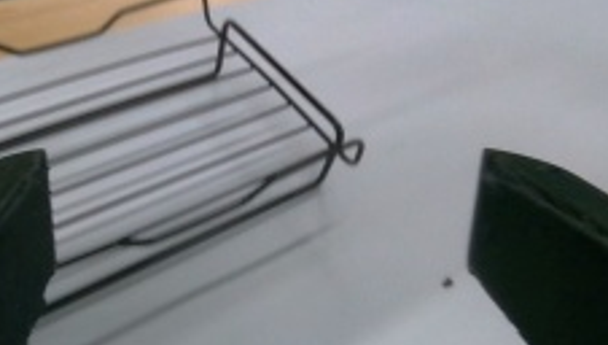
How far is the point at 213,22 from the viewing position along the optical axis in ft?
1.397

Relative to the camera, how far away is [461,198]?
14.27 inches

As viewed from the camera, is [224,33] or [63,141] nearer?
[63,141]

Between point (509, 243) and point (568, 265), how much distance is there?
0.011 m

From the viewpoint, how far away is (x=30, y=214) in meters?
0.078

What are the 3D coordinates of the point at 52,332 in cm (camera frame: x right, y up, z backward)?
(-11.0, -7.1, -24.4)

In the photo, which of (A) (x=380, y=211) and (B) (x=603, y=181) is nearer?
(A) (x=380, y=211)

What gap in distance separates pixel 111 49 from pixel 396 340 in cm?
25.4

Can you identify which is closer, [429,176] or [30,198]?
[30,198]

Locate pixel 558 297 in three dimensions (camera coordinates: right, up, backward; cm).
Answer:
(3.3, -1.6, -8.4)

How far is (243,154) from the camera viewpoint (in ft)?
1.128

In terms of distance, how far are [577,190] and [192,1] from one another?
1.414 ft

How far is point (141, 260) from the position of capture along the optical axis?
0.279 m

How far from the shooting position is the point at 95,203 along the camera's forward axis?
29.4 centimetres

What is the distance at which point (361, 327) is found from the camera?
28.6cm

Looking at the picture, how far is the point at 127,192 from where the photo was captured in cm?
30.4

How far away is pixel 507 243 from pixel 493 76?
0.388 m

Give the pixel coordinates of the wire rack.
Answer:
(168, 152)
